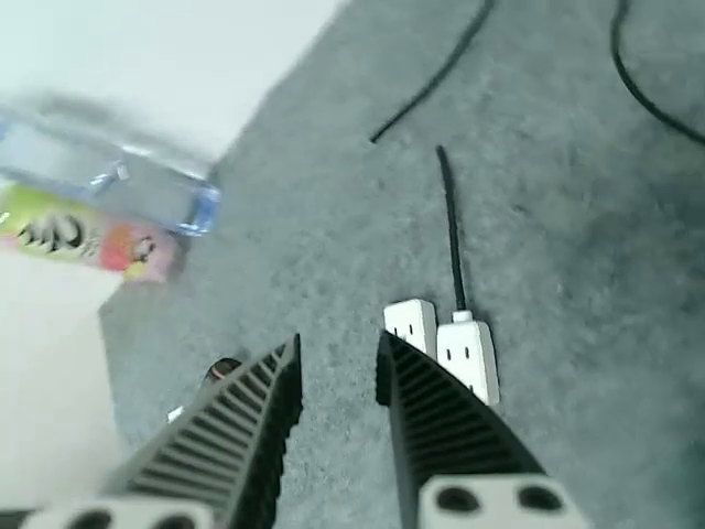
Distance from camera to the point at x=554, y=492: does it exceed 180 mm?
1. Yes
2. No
2
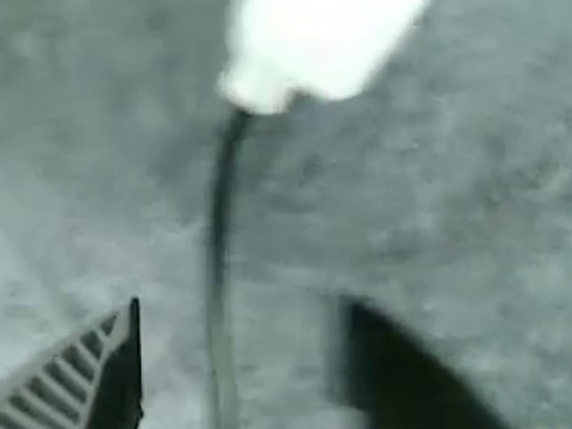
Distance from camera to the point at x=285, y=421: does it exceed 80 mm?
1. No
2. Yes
2
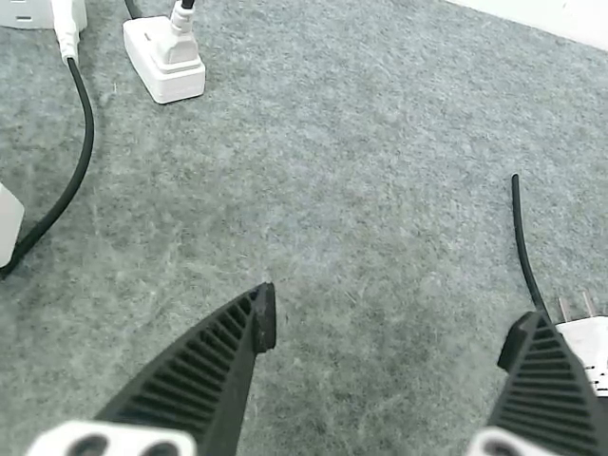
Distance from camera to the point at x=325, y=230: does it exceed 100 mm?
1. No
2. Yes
2
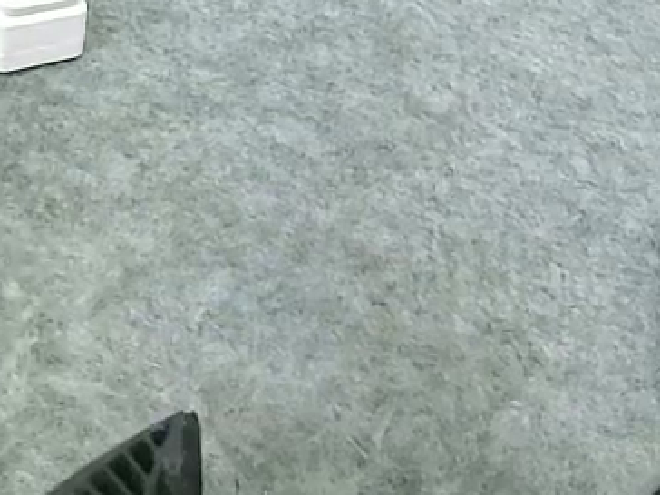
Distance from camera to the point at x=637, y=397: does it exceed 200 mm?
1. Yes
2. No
1
